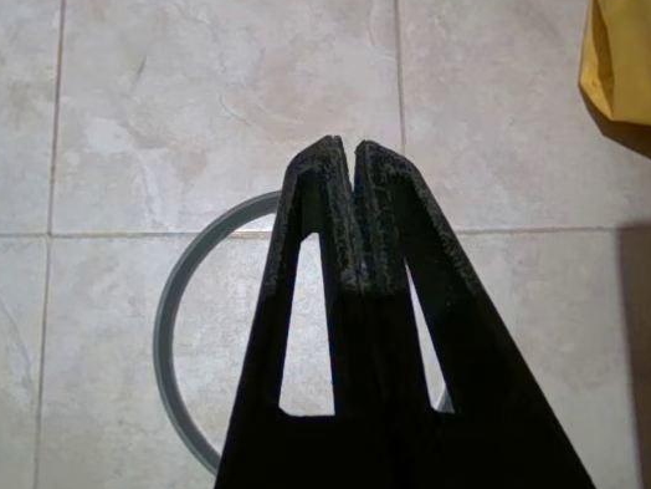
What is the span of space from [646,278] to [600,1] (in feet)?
0.789

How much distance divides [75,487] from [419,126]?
1.363ft

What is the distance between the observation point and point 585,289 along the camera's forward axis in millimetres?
678

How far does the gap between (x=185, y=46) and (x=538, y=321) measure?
389 millimetres

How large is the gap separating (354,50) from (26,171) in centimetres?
30.9

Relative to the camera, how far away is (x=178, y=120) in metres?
0.691

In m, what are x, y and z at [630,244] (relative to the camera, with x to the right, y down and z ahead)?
(0.258, -0.001, 0.685)

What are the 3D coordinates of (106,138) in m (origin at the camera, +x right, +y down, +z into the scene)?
(-0.193, -0.093, 0.687)

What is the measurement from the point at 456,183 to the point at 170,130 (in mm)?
254

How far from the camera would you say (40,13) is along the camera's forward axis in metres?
0.702

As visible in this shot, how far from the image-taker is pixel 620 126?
0.702m

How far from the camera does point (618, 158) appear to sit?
697 mm

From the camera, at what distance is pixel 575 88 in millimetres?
707

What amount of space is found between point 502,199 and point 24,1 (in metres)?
0.466

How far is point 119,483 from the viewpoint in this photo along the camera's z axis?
64.0cm

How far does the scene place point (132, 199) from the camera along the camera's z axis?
2.225 feet

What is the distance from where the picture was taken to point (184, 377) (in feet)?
2.144

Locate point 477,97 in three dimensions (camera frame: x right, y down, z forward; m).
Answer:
(0.134, -0.130, 0.703)
